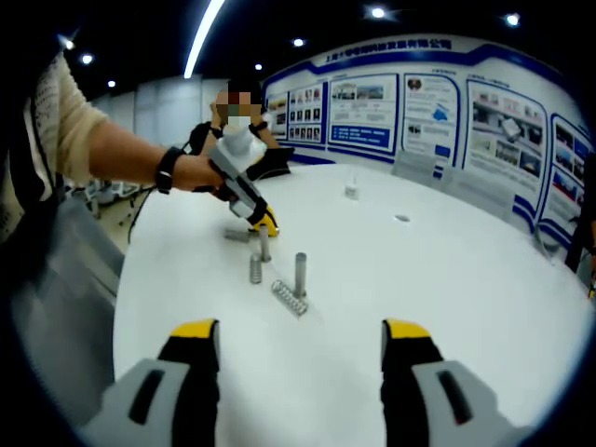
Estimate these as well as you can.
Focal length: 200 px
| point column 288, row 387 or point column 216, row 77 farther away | point column 216, row 77 |
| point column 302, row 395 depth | 0.12m |
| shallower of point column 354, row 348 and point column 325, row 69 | point column 354, row 348 |
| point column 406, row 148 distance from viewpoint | 1.82m |
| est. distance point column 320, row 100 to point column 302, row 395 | 3.32m |
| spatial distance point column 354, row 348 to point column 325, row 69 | 3.40m |
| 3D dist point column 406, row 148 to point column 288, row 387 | 2.32m |
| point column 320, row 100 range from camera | 2.59m |
